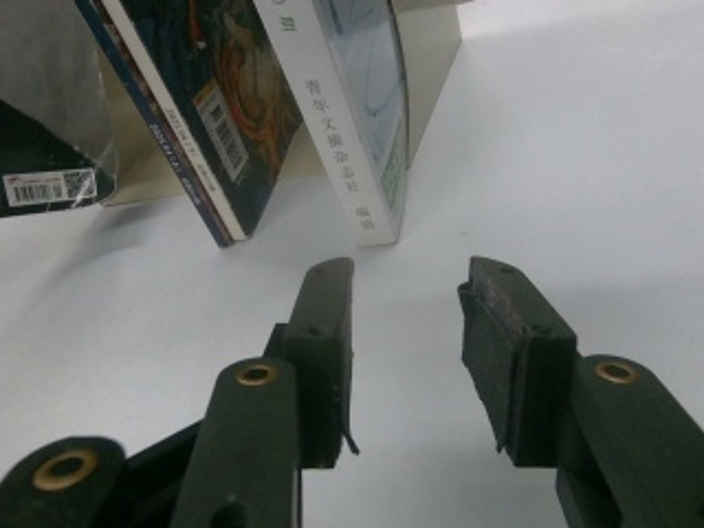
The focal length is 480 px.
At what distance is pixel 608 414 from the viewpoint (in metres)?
0.058

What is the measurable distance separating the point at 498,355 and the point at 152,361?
0.153 metres

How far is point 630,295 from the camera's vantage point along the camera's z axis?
0.143 m

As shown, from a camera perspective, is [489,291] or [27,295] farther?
[27,295]

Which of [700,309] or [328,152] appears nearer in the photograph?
[700,309]

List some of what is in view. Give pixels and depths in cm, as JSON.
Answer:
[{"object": "barcode label", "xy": [49, 188], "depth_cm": 25.2}]

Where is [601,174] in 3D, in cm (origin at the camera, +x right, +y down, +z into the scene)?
(9.7, -3.5, 18.3)

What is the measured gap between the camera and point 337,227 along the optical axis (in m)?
0.212

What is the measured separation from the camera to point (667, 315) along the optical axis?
135mm

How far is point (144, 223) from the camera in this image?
26.9 cm

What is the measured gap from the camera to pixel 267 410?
62mm

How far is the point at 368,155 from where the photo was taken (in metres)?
0.164

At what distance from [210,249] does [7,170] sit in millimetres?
110

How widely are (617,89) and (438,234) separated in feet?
0.380

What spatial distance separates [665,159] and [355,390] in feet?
0.475

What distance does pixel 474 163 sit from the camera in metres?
0.212

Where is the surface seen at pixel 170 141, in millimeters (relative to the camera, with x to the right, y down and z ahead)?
(-71, -48, 189)

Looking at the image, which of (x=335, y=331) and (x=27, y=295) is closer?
(x=335, y=331)
